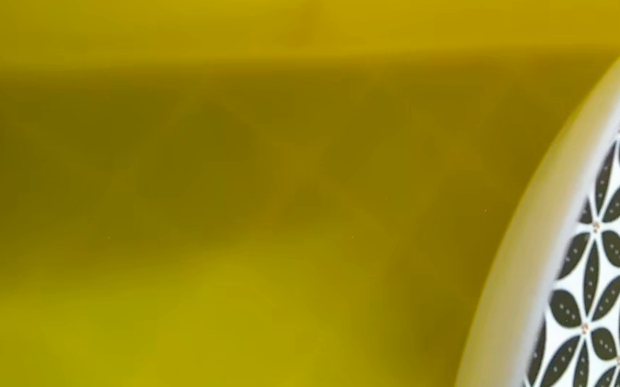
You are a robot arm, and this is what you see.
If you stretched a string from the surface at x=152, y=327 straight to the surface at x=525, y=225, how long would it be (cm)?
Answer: 11.5cm
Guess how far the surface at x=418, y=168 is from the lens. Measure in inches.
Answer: 6.1in
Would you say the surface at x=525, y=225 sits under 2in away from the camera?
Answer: No
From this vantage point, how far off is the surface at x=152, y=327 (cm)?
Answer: 15.2cm
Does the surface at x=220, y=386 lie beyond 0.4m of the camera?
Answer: No
